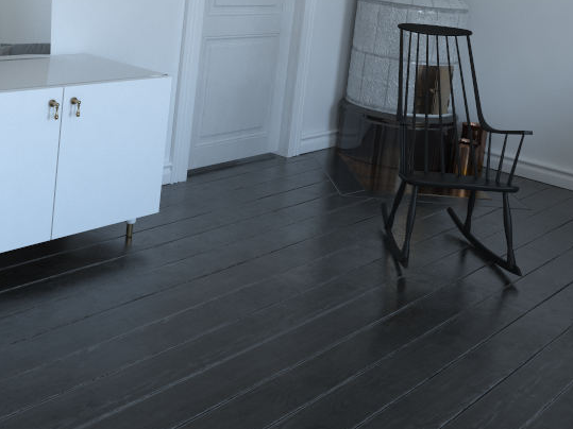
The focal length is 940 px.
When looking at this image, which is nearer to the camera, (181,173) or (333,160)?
(181,173)

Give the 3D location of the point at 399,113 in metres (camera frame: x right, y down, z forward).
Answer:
(0.54, -0.48, 4.50)

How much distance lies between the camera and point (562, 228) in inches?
201

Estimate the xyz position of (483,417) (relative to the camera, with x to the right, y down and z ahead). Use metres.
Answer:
(0.61, 0.61, 3.09)

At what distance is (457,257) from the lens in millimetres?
4466

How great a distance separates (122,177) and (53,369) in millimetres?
1100

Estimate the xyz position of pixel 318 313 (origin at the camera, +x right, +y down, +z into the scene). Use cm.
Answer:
(12, 37, 367)

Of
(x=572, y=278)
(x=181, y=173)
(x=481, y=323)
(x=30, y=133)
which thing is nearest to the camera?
(x=30, y=133)

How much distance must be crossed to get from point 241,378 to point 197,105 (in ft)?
7.59

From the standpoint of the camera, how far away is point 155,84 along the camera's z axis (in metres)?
3.92

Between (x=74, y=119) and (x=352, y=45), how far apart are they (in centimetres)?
291

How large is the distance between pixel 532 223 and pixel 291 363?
2312 mm

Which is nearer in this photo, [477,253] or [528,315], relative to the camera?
[528,315]

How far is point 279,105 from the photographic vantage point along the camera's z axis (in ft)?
18.9

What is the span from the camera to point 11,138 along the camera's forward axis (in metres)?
3.40

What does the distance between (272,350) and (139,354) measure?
456mm

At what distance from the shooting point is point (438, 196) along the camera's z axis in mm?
5396

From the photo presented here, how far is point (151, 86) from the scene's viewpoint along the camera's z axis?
12.8 feet

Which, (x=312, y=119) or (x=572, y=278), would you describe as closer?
(x=572, y=278)

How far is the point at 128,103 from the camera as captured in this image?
12.5 feet

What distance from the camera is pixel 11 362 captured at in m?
3.03

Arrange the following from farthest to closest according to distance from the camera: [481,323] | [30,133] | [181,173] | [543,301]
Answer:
[181,173] > [543,301] > [481,323] > [30,133]

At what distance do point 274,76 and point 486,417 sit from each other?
300 cm
